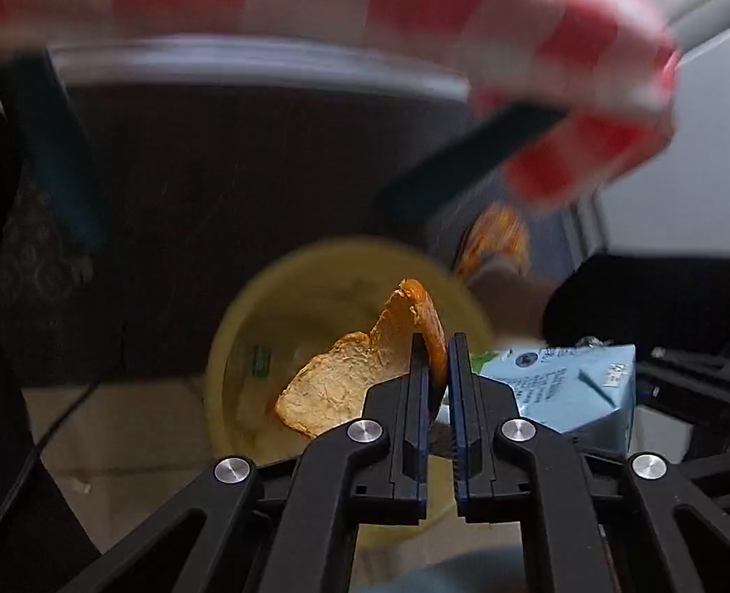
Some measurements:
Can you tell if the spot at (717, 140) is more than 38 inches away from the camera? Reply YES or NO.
NO
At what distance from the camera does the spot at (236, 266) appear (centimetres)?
50.5 centimetres
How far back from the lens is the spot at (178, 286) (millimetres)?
474 millimetres
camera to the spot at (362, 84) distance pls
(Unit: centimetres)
61.4 centimetres
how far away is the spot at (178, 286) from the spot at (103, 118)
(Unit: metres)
0.248 metres
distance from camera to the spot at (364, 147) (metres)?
0.598 metres
